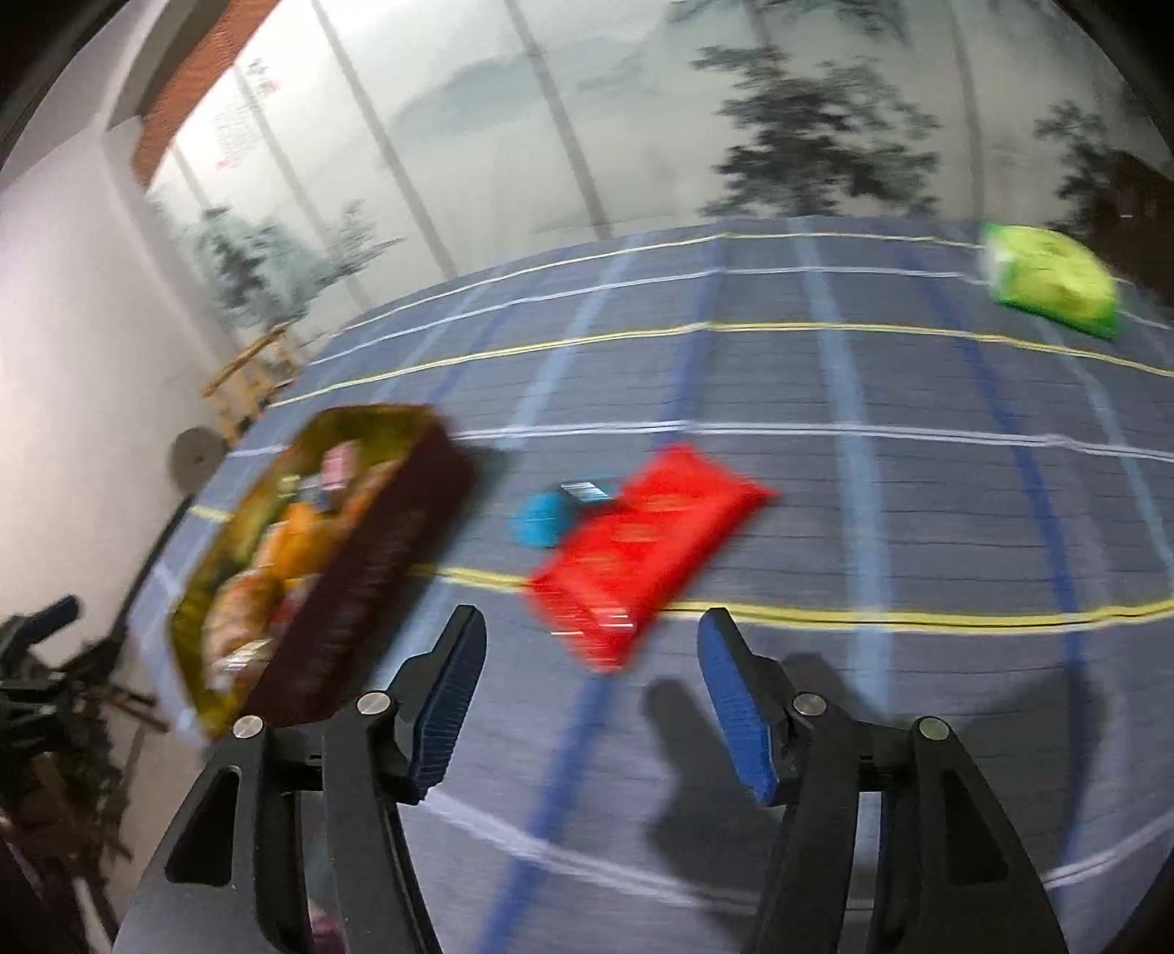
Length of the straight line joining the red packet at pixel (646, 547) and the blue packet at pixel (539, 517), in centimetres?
It's about 5.1 centimetres.
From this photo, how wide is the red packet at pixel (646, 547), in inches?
About 2.0 inches.
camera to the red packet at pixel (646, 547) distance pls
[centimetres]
That's 18.7 centimetres.
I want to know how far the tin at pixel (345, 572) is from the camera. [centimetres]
That's 19.8 centimetres.
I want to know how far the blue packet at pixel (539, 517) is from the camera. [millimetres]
Estimated at 205 millimetres.
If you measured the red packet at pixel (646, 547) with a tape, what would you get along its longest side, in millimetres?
Around 109 millimetres, longest side.
